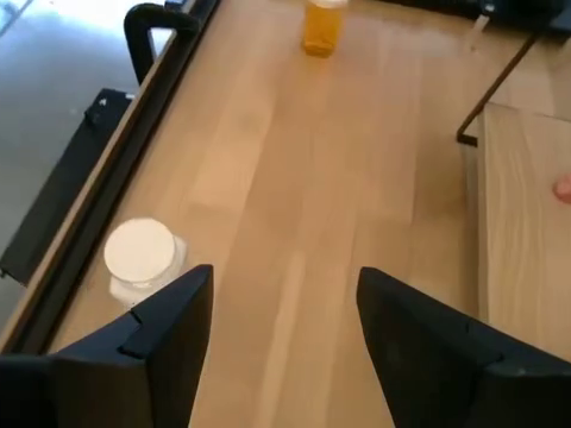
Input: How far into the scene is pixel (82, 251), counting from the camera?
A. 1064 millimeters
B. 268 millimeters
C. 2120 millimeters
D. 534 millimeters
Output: B
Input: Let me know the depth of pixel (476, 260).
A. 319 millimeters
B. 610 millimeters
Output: A
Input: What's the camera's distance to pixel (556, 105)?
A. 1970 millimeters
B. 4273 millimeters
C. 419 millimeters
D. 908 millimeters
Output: C
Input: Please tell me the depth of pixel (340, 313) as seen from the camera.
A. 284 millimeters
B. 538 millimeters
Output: A
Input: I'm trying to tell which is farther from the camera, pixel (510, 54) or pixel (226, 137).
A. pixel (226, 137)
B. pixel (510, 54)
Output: B
